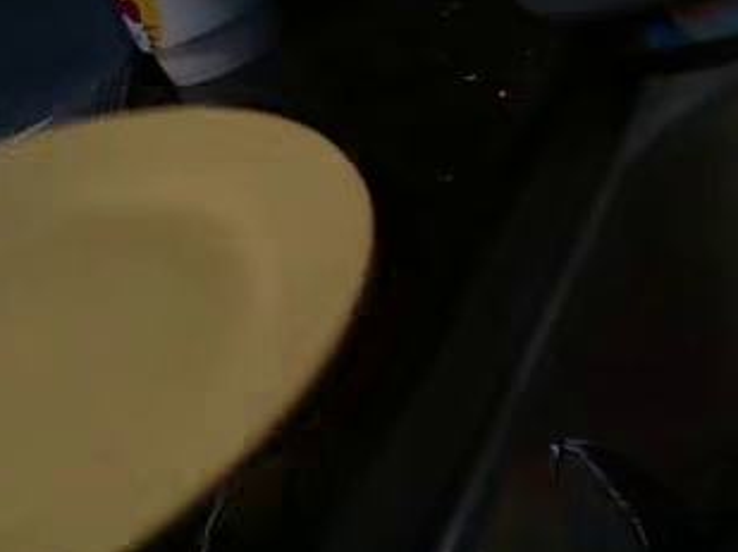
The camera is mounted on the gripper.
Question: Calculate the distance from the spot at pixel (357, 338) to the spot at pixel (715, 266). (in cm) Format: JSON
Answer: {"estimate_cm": 17.0}

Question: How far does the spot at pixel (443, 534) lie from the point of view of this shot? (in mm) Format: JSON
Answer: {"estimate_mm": 212}

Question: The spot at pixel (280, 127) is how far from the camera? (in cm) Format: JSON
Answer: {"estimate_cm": 28.8}

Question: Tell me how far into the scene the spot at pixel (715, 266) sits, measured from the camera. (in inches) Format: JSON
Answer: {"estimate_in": 13.6}

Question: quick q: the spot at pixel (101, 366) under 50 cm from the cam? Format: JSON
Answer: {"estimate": true}

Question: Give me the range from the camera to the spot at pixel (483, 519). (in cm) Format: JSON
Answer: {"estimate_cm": 21.9}

